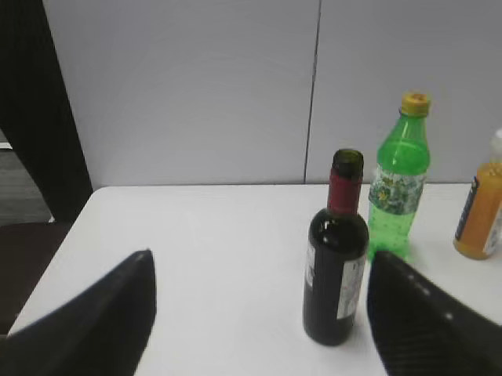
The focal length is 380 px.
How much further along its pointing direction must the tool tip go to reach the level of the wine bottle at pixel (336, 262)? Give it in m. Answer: 0.21 metres
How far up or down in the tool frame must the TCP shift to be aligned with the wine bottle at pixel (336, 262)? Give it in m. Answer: 0.13 metres down
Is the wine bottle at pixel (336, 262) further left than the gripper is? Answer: No
